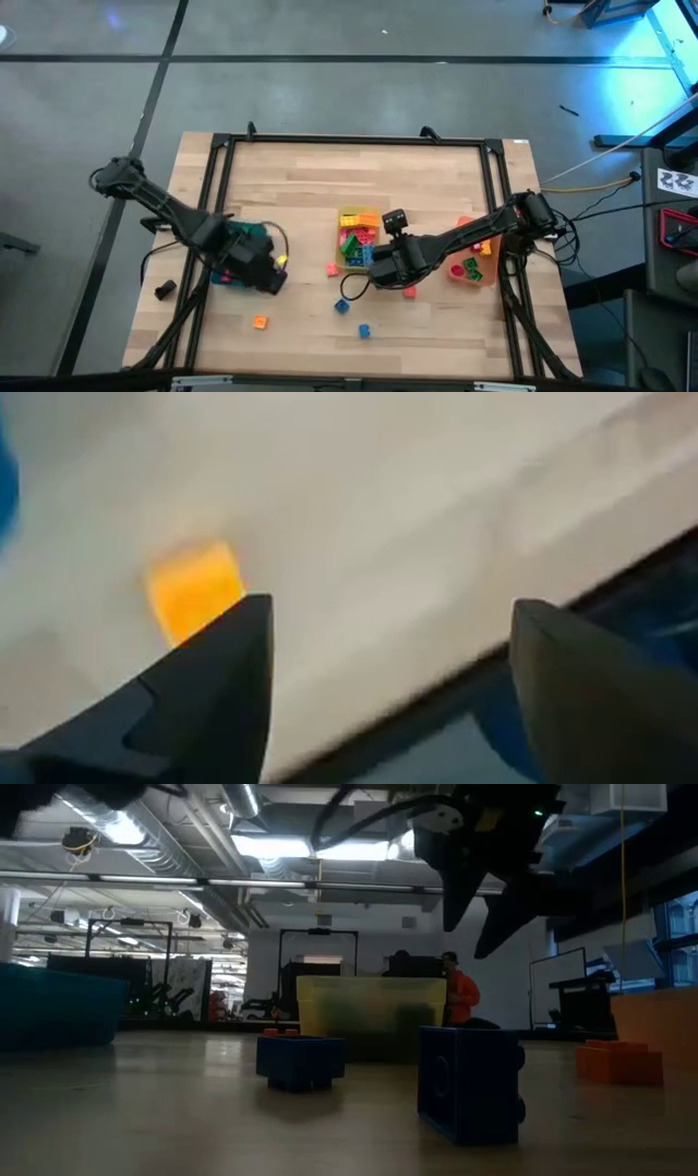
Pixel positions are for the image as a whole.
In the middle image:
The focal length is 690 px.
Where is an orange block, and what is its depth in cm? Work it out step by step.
Location: (193, 588)
Endpoints: (155, 611), (237, 570)
Apparent size = sqrt((237 - 155)^2 + (611 - 570)^2) = 92 px
True size ≈ 3.4 cm
Depth = focal length * true size / apparent size = 690 * 3.4 / 92 = 25.5 cm
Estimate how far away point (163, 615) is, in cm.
25.7
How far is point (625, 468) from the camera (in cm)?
33.2
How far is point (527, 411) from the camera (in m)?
0.296
